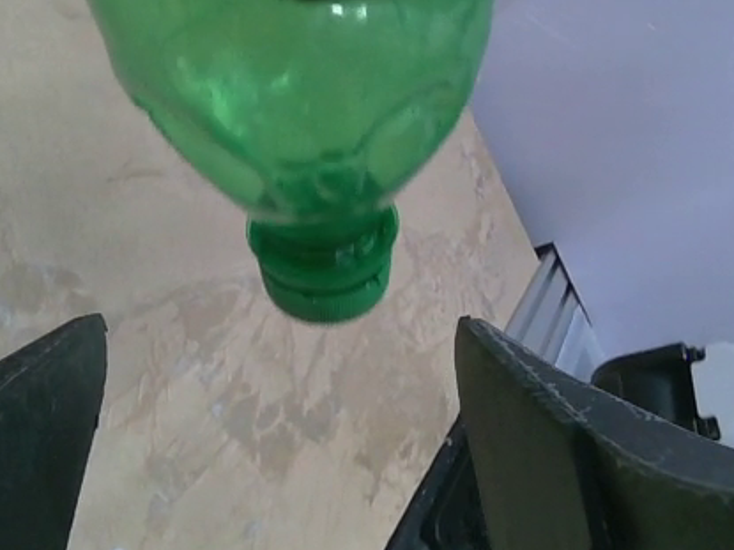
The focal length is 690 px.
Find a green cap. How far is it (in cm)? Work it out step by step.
Location: (326, 276)
Edge pixels: (263, 276), (389, 262)
Span in pixels = sqrt((389 - 263)**2 + (276 - 262)**2) = 127 px
Actual span ~ 2.6 cm
Depth = focal length * actual span / span in pixels = 690 * 2.6 / 127 = 14.1 cm
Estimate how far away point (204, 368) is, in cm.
31.1
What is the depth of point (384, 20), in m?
0.10
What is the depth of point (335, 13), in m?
0.10
